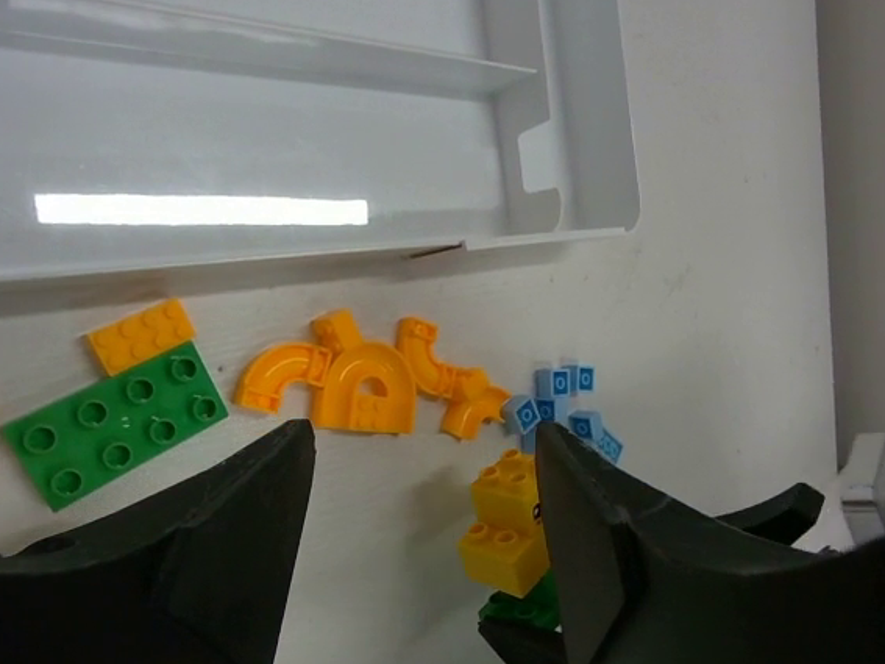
A stop to keep the green brick at pixel x=75, y=444 from being shoved away by the gripper should go on which side of the green brick at pixel x=75, y=444, left or right, in the camera's view?
Answer: Left.
From the wrist camera's view, if the gripper slides left, is it moving away from or toward the yellow brick at pixel x=156, y=330?
Answer: Toward.
